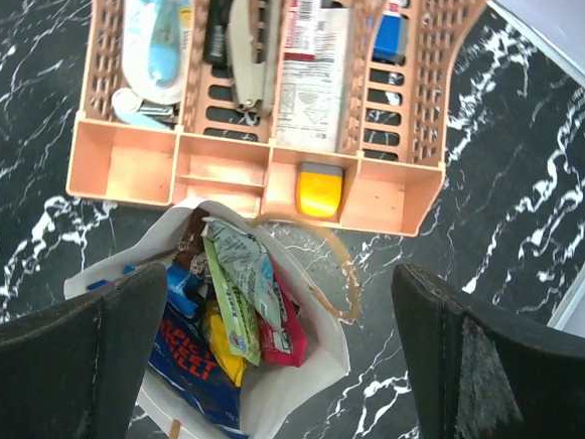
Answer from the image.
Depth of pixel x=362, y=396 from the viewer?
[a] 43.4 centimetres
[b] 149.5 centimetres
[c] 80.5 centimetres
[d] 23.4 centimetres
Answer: a
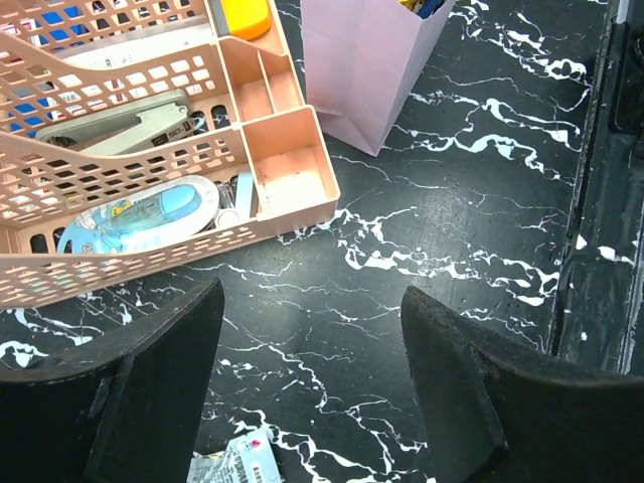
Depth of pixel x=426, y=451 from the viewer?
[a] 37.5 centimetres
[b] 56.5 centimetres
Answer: a
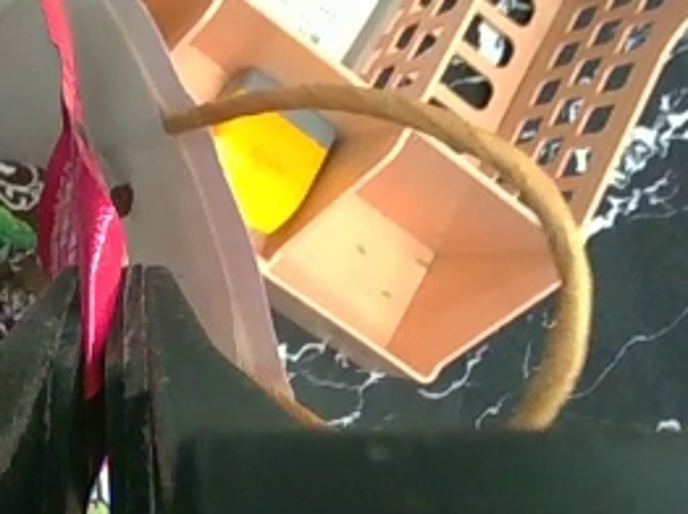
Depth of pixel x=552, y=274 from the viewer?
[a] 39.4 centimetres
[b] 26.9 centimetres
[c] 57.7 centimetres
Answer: a
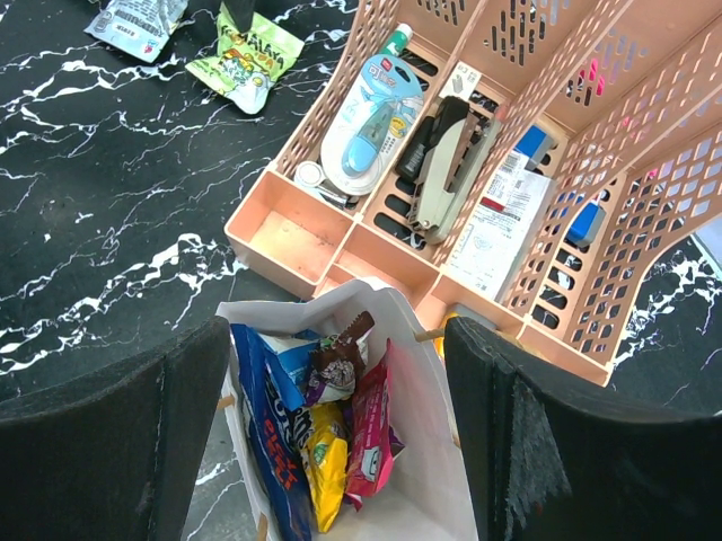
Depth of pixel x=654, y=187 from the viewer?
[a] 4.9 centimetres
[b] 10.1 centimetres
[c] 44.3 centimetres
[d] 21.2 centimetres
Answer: c
